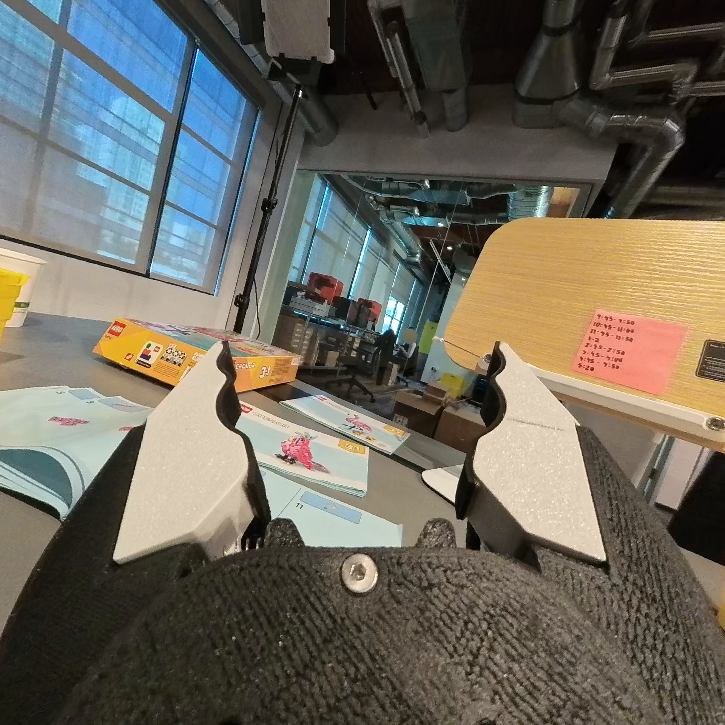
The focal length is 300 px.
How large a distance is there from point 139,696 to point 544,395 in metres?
0.11

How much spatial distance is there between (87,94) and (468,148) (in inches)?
115.11

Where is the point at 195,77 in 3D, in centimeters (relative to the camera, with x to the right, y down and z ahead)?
(-149.8, -255.1, 272.7)

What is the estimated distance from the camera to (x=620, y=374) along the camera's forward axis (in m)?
0.31

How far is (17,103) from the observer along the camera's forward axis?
6.264 ft

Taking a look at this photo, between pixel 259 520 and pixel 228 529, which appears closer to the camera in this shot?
pixel 228 529

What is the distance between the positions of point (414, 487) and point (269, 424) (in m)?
0.20

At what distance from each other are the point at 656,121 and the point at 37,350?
10.447 ft

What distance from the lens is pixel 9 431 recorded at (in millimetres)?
235

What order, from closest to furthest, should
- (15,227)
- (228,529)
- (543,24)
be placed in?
1. (228,529)
2. (543,24)
3. (15,227)

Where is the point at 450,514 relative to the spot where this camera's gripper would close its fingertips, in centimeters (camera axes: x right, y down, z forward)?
(9.1, 17.1, 16.0)

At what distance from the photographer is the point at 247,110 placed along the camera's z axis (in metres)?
3.24

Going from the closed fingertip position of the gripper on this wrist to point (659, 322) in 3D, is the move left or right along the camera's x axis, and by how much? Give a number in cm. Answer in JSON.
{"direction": "right", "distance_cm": 30.7}

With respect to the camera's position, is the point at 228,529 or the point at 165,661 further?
the point at 228,529

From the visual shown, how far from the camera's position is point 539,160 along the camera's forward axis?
2417 mm

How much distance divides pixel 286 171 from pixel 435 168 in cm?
162.3

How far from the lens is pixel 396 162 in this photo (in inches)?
115.98

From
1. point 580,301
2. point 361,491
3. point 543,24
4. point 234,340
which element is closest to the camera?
point 361,491

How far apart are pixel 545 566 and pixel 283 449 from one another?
1.036ft

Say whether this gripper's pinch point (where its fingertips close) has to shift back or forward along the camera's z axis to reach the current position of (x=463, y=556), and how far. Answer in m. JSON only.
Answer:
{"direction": "back", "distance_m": 0.101}

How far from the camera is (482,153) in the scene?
260.5cm

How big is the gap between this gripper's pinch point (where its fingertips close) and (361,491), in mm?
202

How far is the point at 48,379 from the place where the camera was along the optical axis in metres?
0.34

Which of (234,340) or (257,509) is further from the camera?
(234,340)

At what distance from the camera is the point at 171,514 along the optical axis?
0.06 metres

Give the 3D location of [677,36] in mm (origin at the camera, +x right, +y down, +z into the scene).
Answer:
(1850, -1914, 1783)

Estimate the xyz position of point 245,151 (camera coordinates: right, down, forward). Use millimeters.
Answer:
(-1282, -2317, 3337)
